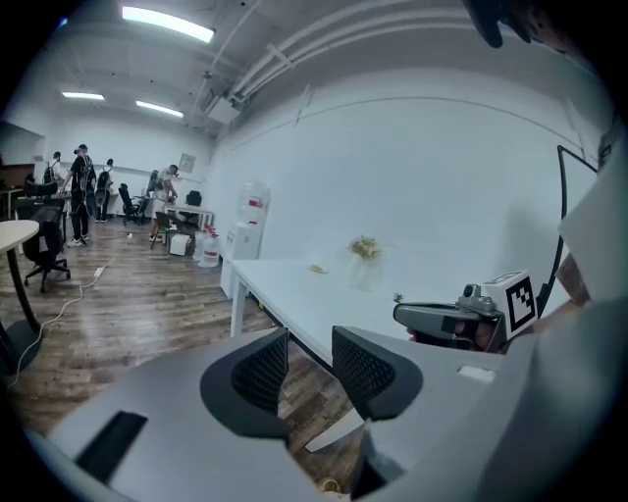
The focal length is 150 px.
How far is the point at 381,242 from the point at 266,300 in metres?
0.708

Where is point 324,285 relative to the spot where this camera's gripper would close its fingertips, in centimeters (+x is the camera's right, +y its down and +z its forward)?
(5.0, 12.7, 68.2)

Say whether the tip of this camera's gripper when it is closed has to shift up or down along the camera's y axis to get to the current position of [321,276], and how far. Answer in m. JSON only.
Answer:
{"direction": "down", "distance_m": 0.099}

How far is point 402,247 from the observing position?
2.529 ft

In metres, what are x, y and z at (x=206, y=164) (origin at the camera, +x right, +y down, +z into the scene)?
(-3.257, -2.704, 3.549)

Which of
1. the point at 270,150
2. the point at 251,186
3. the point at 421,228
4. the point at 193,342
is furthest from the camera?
the point at 270,150

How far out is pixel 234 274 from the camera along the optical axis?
58.75 inches

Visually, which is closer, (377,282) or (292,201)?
(377,282)

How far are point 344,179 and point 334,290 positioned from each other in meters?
0.774

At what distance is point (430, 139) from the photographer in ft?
2.075

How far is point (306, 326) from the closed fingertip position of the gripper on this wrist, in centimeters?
36.7

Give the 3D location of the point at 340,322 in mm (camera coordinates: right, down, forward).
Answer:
(94, 249, 500)

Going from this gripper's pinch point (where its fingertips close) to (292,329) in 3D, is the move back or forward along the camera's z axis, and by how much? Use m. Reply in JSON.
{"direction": "forward", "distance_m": 0.364}

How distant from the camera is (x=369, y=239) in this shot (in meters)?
0.835

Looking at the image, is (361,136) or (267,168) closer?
(361,136)

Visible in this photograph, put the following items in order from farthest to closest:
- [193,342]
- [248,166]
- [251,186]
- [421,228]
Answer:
[248,166] > [251,186] > [193,342] > [421,228]

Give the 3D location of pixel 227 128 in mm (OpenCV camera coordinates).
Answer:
(-2347, -3374, 2995)

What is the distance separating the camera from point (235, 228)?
1.428 metres

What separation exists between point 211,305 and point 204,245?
43.78 inches

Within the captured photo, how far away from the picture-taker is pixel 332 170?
1.064m

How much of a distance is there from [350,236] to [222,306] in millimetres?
1447

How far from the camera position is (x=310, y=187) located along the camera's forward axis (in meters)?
1.192

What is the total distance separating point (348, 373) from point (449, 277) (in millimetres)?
868

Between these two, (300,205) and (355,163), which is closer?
(355,163)

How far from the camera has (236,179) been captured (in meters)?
2.144

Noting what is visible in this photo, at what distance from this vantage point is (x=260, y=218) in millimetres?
1551

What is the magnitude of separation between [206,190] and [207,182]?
27.1 cm
